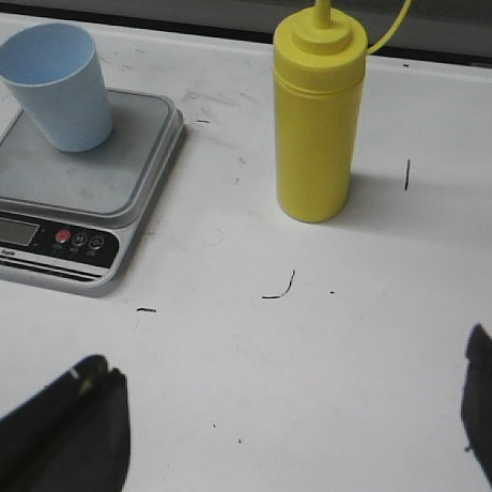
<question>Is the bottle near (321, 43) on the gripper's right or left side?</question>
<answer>right</answer>
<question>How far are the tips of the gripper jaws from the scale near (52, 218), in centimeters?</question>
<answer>38 cm</answer>
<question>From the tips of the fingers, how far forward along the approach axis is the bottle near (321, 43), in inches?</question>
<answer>10 in</answer>
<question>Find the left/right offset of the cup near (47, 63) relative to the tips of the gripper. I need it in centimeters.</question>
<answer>19 cm to the left</answer>
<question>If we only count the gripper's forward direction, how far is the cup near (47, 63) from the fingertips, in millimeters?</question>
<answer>357 mm</answer>
